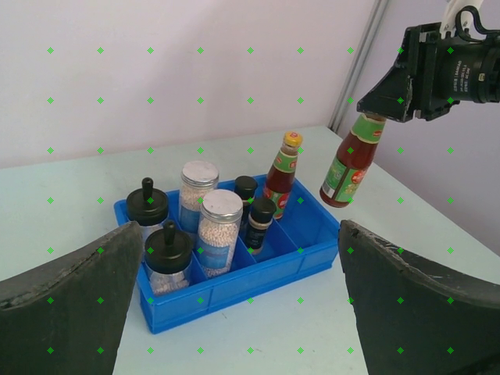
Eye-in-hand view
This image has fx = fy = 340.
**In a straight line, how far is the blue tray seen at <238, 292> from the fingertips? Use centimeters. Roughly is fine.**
38

